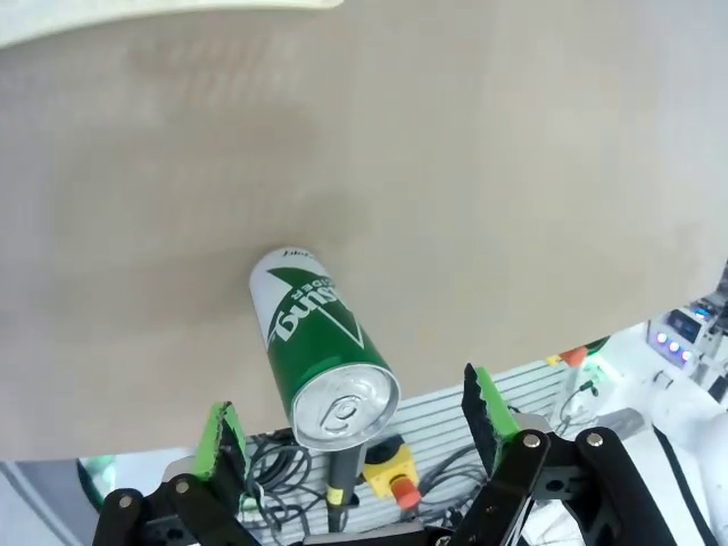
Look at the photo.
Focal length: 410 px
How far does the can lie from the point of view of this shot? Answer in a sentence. The distance from the camera to the can comes out to 164 millimetres.
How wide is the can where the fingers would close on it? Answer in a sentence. The can is approximately 46 millimetres in width.
